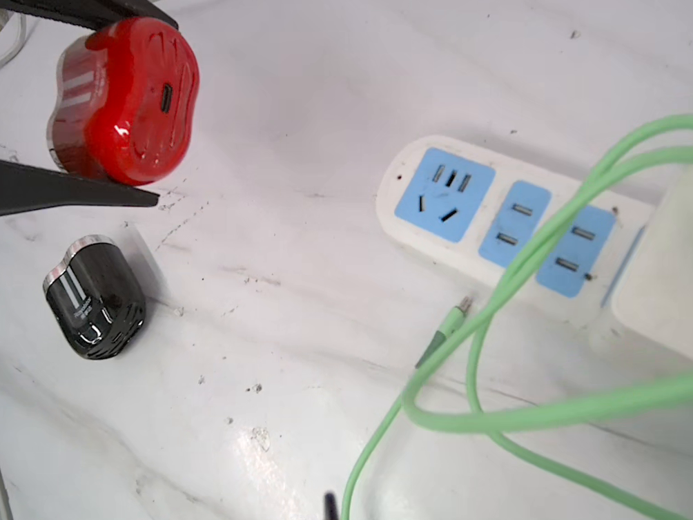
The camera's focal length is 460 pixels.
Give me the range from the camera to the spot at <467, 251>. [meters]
0.192 meters

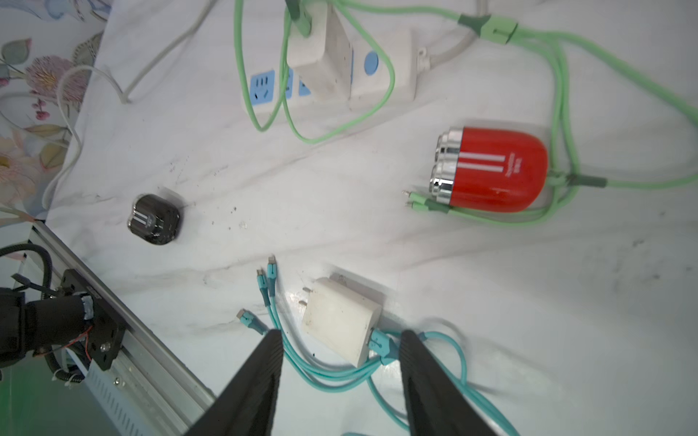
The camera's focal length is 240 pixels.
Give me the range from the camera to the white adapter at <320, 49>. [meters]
0.172 meters

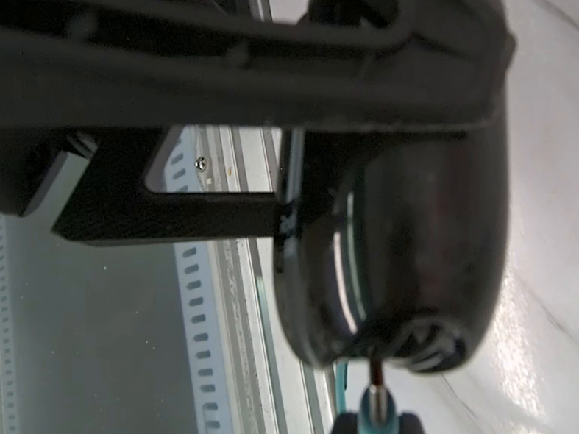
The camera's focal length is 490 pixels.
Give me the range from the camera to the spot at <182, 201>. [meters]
0.121 meters

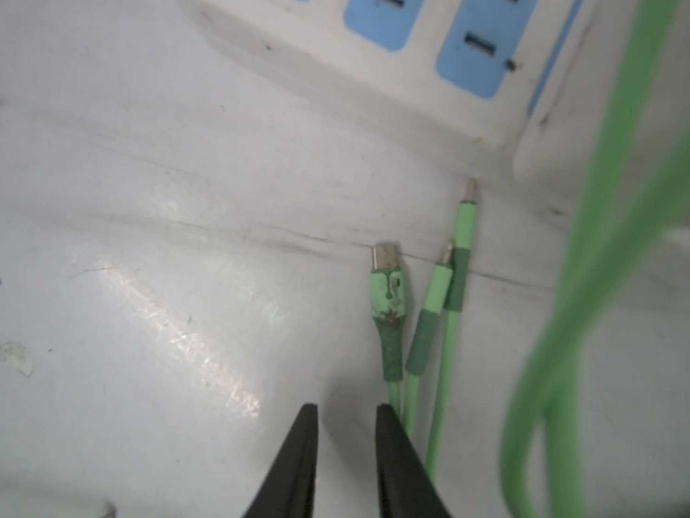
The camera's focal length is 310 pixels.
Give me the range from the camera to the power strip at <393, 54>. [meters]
0.071 meters

